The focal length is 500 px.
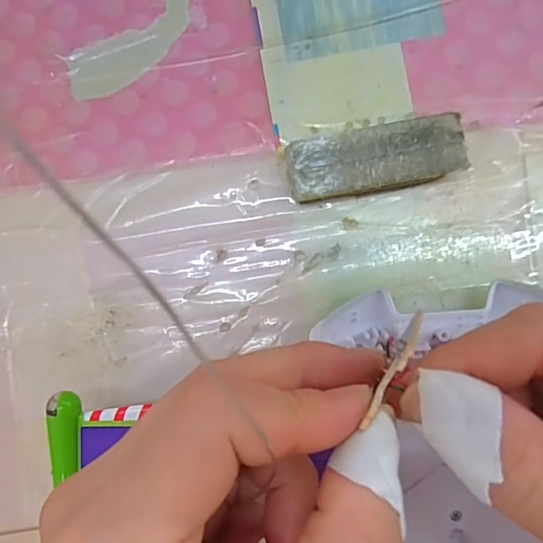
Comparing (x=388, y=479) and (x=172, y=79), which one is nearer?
(x=388, y=479)

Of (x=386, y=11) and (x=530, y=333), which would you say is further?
(x=386, y=11)

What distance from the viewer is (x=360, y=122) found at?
0.690 feet

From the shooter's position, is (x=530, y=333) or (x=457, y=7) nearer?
(x=530, y=333)

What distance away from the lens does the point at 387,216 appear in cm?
20.7

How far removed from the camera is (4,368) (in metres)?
0.205

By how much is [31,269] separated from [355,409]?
157mm

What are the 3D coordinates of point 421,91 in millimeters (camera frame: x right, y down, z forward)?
(63, -76, 210)

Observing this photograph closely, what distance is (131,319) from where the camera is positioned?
20.6 cm

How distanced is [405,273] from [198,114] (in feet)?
0.360

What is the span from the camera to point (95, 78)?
215mm

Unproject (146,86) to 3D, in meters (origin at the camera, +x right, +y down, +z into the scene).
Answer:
(-0.054, -0.080, 0.215)

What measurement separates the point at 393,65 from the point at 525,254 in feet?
0.314

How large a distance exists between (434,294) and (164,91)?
5.62 inches

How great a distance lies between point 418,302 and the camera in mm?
205

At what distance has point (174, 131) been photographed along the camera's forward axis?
212 millimetres

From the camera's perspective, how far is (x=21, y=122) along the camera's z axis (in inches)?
8.41

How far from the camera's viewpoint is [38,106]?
21.4 centimetres

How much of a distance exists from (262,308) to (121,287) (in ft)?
0.194

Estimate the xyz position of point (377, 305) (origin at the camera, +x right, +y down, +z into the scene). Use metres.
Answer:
(0.040, 0.013, 0.190)
